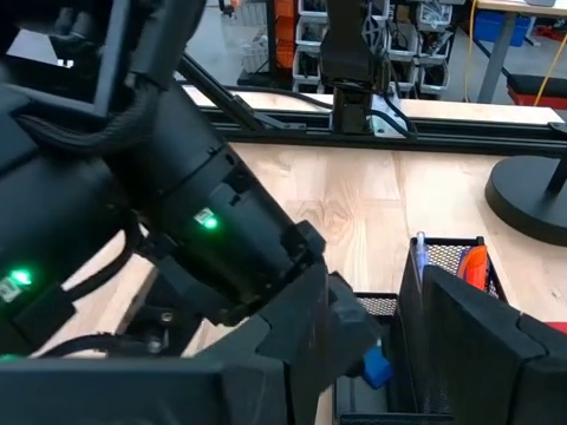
If the orange pen at (474, 263) and the small blue block at (377, 367) traded places in a tray, with the small blue block at (377, 367) moving to where the orange pen at (474, 263) is, which way in the image would the small blue block at (377, 367) move, left or right? Answer: right
If a tool sweeps the orange pen at (474, 263) leftward in the camera image, does the orange pen at (474, 263) get closer to the small blue block at (377, 367)? Answer: yes
